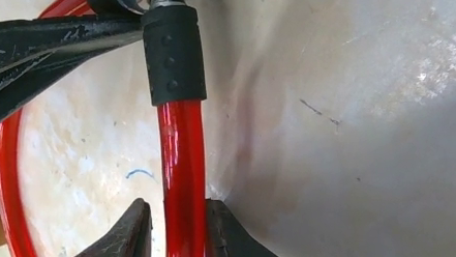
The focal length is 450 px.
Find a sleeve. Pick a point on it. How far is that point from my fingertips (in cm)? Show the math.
Where the fingertips would meet: at (181, 208), depth: about 14.9 cm
Sleeve: at (174, 55), depth: about 11.9 cm
Forward = object depth - fingertip depth = 11.9 - 14.9 = -3.0 cm
Right of the fingertips: about -0.1 cm
Down from the fingertips: about -4.5 cm
Total distance = sqrt(forward^2 + right^2 + down^2) = sqrt((-3.0)^2 + (-0.1)^2 + (-4.5)^2) = 5.4 cm
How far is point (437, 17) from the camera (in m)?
0.09
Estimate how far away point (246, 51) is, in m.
0.13
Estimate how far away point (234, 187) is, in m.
0.14
